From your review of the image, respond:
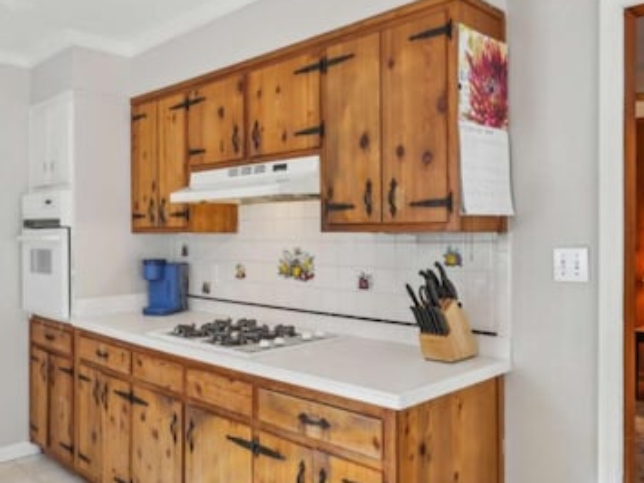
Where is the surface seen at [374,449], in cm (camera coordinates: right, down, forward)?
(16, 62, 180)

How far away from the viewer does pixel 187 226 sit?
3242 mm

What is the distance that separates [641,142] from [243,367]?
4.99m

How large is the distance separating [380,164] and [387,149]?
0.20ft

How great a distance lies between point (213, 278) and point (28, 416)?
1514 millimetres

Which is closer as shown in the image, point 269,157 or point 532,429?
point 532,429

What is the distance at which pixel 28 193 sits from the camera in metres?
3.75

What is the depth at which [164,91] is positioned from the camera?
10.8ft

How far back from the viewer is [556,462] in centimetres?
208

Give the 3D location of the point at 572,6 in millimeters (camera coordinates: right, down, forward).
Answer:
(851, -801, 2048)

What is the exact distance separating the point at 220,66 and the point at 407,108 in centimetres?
121

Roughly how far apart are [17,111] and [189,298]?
1.60 metres

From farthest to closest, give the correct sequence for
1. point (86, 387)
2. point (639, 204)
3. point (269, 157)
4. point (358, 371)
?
point (639, 204) → point (86, 387) → point (269, 157) → point (358, 371)

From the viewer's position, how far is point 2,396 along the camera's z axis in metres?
3.70

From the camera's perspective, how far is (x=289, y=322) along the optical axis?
120 inches

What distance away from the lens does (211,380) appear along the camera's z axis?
239 centimetres

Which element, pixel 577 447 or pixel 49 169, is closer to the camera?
pixel 577 447

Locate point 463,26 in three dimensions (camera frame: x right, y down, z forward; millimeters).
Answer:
(466, -710, 1985)

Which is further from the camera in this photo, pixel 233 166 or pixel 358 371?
pixel 233 166

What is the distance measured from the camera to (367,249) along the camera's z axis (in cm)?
270

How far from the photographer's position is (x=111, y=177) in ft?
11.6

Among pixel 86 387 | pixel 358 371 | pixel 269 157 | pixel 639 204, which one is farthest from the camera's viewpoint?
pixel 639 204

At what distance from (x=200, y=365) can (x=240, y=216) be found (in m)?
1.12
